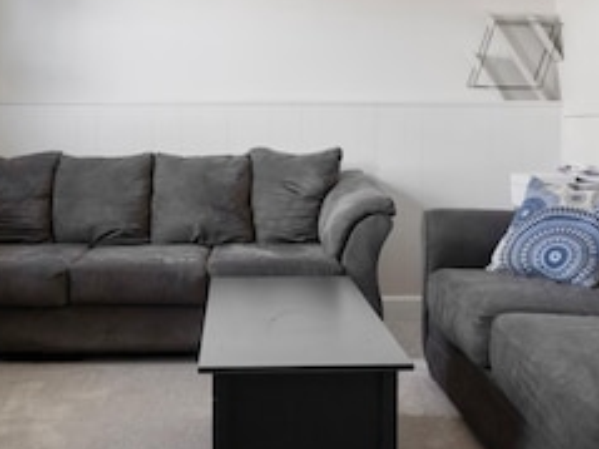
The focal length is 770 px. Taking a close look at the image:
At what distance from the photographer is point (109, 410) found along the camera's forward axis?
2919mm

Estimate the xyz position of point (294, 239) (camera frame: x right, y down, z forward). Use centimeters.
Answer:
(-3, 6, 392)

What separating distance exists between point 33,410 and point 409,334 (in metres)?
1.87

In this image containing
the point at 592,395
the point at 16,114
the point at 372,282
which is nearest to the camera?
the point at 592,395

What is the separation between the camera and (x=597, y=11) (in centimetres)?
398

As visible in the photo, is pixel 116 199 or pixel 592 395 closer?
pixel 592 395

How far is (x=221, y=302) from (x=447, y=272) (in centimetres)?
97

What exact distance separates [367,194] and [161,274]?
3.26 feet

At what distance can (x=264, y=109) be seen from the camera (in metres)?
4.36

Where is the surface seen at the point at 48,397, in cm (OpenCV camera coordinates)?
(-97, 65, 304)

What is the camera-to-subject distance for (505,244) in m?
2.97

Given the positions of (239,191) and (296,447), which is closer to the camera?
(296,447)

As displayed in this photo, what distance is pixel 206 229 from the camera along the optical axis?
391cm

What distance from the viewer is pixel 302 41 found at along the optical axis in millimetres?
4377

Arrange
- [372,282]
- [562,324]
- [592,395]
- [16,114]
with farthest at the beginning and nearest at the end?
[16,114] → [372,282] → [562,324] → [592,395]

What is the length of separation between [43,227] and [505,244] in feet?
7.55

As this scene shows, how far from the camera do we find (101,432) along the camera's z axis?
272 centimetres

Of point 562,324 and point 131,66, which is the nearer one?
point 562,324

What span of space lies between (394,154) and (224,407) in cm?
277

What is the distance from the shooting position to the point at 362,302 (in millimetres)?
2555

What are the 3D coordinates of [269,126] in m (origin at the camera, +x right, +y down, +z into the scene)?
(-0.18, -0.57, 4.37)

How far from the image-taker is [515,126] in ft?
14.7

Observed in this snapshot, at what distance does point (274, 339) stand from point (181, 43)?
269 centimetres
